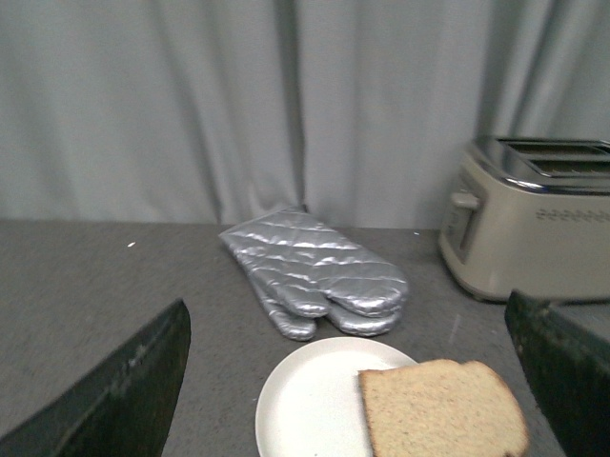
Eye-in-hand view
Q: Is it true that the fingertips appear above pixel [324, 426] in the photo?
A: yes
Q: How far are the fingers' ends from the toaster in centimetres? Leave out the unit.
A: 42
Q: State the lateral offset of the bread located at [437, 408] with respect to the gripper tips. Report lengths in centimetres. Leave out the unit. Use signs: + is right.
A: 12
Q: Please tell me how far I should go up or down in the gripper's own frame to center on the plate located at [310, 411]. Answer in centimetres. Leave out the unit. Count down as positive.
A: 28
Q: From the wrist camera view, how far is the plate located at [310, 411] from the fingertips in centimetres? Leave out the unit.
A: 32
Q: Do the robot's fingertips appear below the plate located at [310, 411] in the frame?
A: no
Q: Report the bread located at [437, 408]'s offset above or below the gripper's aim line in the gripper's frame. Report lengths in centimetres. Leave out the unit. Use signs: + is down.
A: 26
